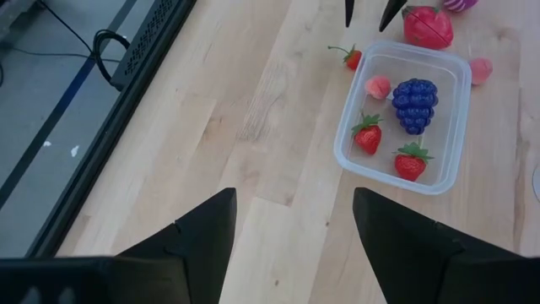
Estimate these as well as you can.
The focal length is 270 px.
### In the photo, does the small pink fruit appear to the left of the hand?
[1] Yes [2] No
2

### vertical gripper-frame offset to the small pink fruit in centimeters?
Up by 2.0 cm.

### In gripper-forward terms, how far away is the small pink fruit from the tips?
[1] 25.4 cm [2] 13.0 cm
1

